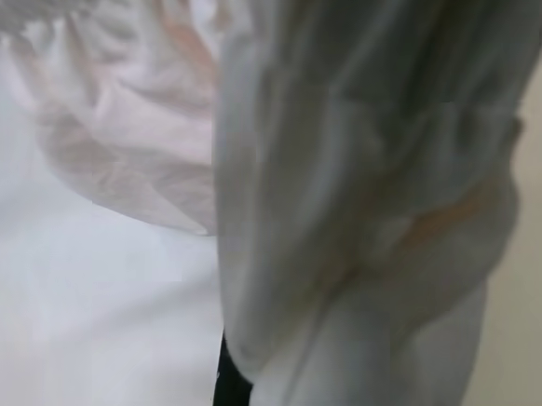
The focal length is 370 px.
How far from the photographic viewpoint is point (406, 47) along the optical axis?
0.062 metres

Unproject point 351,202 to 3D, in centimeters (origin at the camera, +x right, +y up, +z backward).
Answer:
(1.7, 0.0, -7.7)

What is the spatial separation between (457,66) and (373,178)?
1.03 inches

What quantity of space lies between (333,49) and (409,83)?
15 mm

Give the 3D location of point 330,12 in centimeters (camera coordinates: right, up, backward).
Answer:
(1.0, 3.2, -6.1)

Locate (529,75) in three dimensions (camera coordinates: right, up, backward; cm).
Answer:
(8.3, 4.1, -11.8)

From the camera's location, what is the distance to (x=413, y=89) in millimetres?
67

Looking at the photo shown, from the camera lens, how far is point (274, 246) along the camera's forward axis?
65 mm

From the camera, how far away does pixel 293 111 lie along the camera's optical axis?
0.220ft

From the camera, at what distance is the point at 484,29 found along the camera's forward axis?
0.067 m

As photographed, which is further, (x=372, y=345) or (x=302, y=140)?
(x=302, y=140)

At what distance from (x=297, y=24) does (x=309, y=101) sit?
1.3cm

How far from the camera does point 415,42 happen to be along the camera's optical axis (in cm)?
6.2

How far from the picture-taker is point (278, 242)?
0.218 ft

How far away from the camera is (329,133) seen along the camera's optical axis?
0.073m

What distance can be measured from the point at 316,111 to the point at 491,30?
3.6 centimetres

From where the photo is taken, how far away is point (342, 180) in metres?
0.077

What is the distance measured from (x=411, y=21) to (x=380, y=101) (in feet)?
0.046

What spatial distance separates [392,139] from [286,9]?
0.032 meters

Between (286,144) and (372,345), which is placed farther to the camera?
(286,144)
